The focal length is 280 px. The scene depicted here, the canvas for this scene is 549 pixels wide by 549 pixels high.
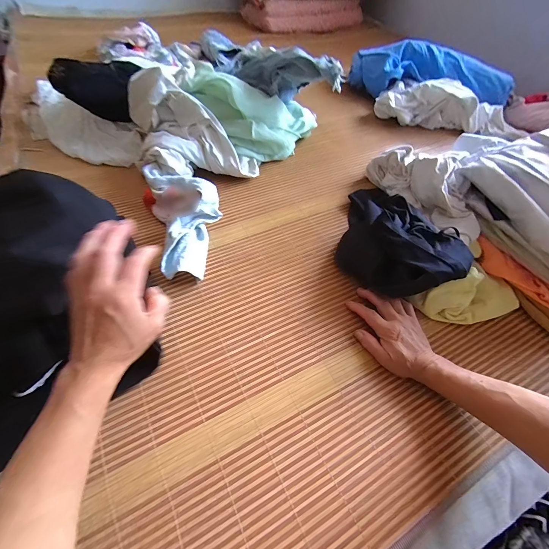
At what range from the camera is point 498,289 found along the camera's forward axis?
1.521ft

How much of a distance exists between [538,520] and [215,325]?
49.7cm

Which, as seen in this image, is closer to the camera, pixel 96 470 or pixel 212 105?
pixel 96 470

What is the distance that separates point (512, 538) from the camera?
14.12 inches

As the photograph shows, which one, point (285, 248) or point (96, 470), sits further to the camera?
point (285, 248)

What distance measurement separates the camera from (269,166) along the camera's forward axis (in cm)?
65.5

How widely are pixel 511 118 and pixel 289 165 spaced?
30.95 inches

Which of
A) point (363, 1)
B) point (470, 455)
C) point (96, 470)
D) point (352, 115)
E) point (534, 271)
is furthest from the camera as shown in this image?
point (363, 1)

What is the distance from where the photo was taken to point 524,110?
0.842m

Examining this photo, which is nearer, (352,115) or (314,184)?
(314,184)

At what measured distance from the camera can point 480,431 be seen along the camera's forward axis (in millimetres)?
352

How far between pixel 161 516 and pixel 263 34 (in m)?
1.710

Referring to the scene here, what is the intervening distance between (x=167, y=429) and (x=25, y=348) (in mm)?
178

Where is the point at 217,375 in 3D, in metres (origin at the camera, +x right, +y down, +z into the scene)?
(-0.076, 0.134, 0.370)

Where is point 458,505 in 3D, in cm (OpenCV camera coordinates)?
(20.8, 26.1, 31.4)

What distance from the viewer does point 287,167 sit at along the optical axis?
0.661 meters

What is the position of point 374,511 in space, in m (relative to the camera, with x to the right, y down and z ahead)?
(0.109, 0.256, 0.301)

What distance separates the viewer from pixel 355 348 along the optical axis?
412 millimetres

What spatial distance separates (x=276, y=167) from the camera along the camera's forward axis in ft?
2.148

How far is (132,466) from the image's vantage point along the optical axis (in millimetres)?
307

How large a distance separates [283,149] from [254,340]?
0.461m

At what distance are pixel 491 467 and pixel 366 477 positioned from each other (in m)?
0.155

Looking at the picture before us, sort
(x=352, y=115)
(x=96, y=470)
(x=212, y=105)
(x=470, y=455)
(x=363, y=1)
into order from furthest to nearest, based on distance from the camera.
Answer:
(x=363, y=1), (x=352, y=115), (x=212, y=105), (x=470, y=455), (x=96, y=470)
